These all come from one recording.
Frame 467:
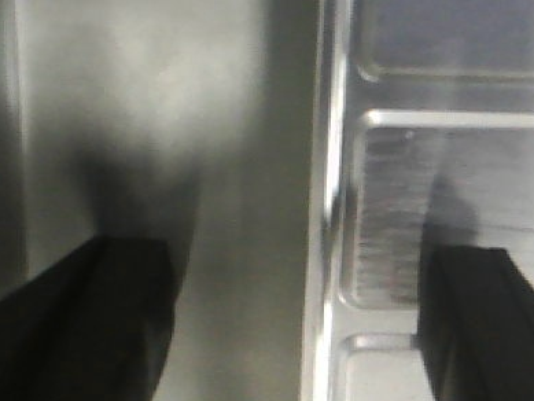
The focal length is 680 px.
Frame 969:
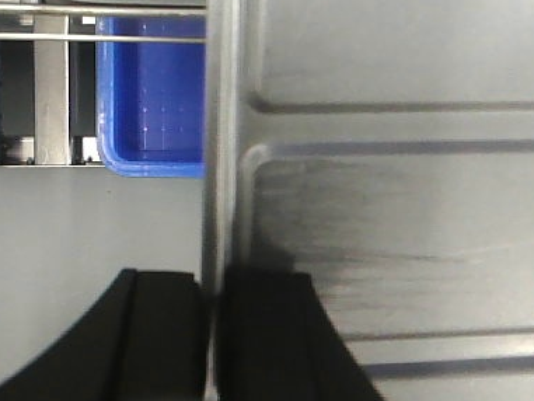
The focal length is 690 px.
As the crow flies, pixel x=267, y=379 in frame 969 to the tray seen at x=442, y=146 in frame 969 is 0.070 m.
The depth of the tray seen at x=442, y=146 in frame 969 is 0.137 m.
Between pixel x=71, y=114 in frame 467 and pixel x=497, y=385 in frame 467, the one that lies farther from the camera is pixel x=71, y=114 in frame 467.
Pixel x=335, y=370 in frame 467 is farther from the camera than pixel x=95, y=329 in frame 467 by 0.042 m.
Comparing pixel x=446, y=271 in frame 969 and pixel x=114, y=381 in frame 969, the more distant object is pixel x=446, y=271 in frame 969.
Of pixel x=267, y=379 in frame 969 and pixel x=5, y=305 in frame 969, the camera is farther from pixel x=5, y=305 in frame 969.
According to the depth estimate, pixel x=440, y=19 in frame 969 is 0.130 m from the camera.
